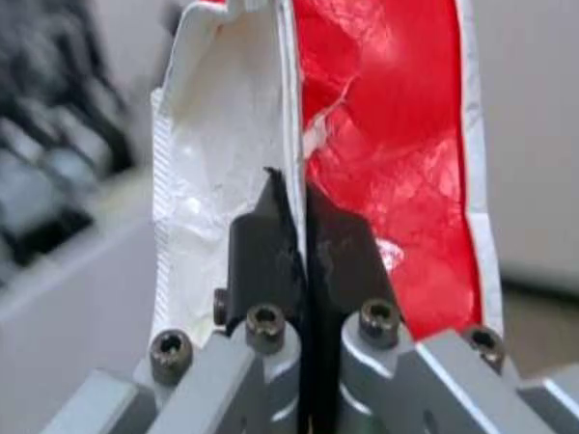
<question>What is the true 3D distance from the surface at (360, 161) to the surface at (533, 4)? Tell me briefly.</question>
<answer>As the crow flies, the surface at (360, 161) to the surface at (533, 4) is 826 millimetres.</answer>
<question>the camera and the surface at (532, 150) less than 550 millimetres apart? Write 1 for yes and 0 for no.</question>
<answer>0</answer>
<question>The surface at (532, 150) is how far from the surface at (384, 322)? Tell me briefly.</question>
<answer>From the surface at (384, 322) to the surface at (532, 150) it is 946 millimetres.</answer>
